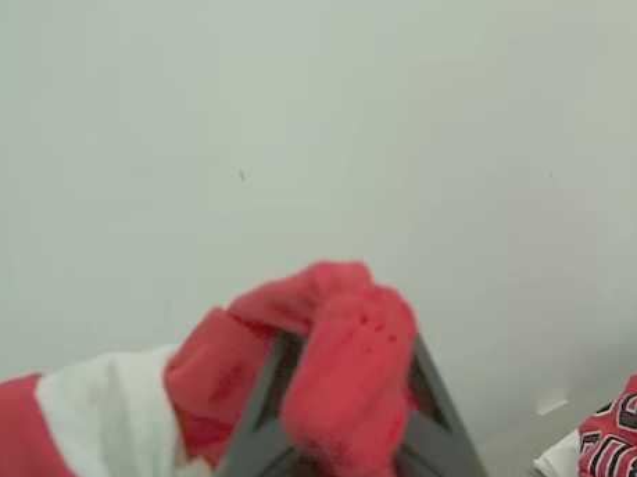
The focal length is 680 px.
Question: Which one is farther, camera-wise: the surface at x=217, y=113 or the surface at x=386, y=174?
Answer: The surface at x=386, y=174.

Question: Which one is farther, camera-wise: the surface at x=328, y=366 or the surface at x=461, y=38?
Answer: The surface at x=461, y=38.

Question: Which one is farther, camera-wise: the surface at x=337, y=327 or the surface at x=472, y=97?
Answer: The surface at x=472, y=97.

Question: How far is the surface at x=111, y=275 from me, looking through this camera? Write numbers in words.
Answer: Sixty-one centimetres.

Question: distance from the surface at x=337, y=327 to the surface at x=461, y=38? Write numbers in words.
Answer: Eighty-one centimetres.

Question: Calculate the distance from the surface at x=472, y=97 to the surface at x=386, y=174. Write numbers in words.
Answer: Seventeen centimetres.

